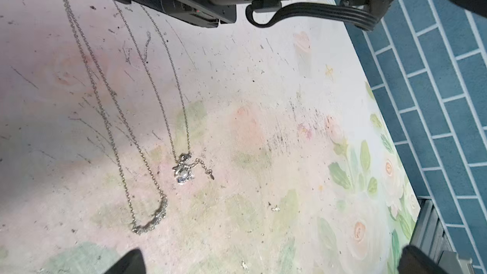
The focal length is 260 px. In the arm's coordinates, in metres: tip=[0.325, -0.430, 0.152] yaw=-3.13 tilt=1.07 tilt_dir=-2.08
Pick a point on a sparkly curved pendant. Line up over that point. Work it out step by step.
Sparkly curved pendant: pixel (138, 229)
Where the gripper would land: (145, 236)
Error right in the picture ≈ -0.007 m
Error up in the picture ≈ 0.004 m
Picture right, in the arm's axes = (cos(yaw), sin(yaw)) = (cos(-3.13), sin(-3.13)) = (-1.000, -0.012)
Picture up, in the arm's axes = (-sin(yaw), cos(yaw)) = (0.012, -1.000)
Move = error right * picture right + error up * picture up = -0.007 * (-1.000, -0.012) + 0.004 * (0.012, -1.000) = (0.007, -0.004) m
New position = tip + move = (0.325, -0.430) + (0.007, -0.004) = (0.332, -0.434) m
Length of the move = sqrt(0.007^2 + (-0.004)^2) = 0.008 m
Lined up to begin with (within 0.02 m)? 0.008 < 0.02, so yes
